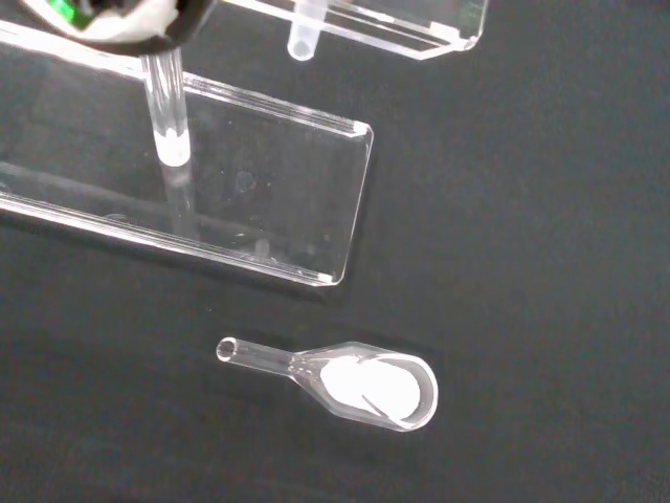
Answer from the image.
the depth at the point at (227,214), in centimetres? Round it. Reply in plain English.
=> Roughly 33 cm from the viewpoint.
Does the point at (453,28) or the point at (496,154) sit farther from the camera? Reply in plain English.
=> I think the point at (496,154).
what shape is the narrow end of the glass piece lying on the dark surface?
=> a thin, hollow tube
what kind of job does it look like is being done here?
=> handling white powder in a lab
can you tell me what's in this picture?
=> a clear glass vessel with white stuff in it lies on a dark surface, near clear plastic stands and a clear tube with something white at its bottom.
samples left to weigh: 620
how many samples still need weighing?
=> 620 samples
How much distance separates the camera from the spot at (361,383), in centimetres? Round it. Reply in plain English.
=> The depth is 31 cm.
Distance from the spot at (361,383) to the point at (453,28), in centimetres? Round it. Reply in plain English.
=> I get 19 cm.
